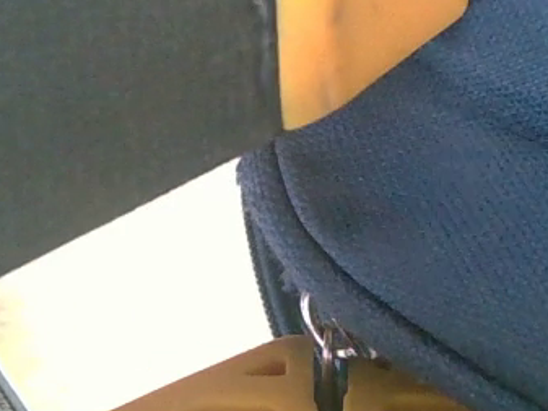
Can you tell how far the point at column 480, row 195 is from the camera? Answer in a sentence. -> Seen from the camera, the point at column 480, row 195 lies at a depth of 7.3 cm.
What's the depth to the point at column 477, row 86? Answer in a sentence. -> The camera sees the point at column 477, row 86 at a depth of 7.6 cm.
Tell me if the point at column 7, row 304 is farther away than the point at column 391, row 291. Reply YES or NO. -> YES
If you measured straight from the point at column 301, row 226 to the point at column 480, row 195 with a ruler, what would you get? Answer in a sentence. -> A straight line from the point at column 301, row 226 to the point at column 480, row 195 would be 2.1 cm long.
Is the point at column 301, row 226 in front of the point at column 150, row 285, as seen from the camera? Reply YES or NO. -> YES
What's the distance to the point at column 394, row 252 from the camera position? Answer in a sentence. -> The z-distance from the camera to the point at column 394, row 252 is 7.2 cm.
